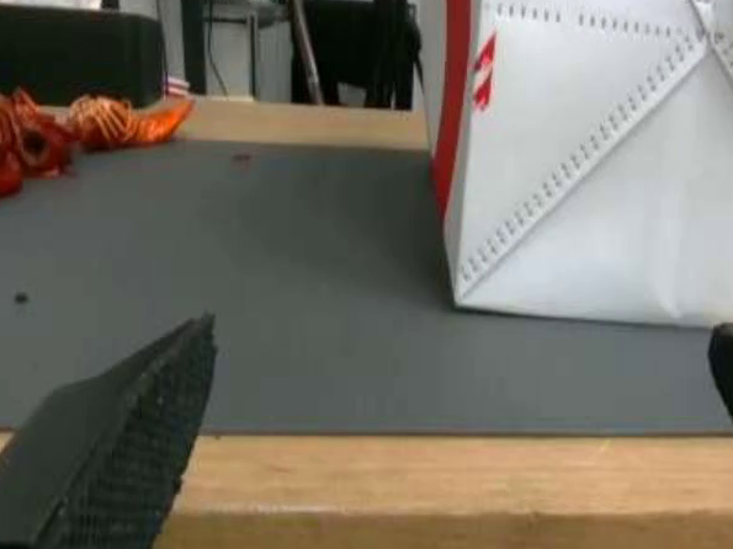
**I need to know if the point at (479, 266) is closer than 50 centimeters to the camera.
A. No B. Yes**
B

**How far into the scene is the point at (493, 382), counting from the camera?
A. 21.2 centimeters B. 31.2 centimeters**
A

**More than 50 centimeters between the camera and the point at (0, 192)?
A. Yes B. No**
B

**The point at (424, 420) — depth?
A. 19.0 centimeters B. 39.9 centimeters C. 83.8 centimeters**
A

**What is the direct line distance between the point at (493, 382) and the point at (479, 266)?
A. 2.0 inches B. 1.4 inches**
A

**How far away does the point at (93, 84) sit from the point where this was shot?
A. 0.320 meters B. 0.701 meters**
B

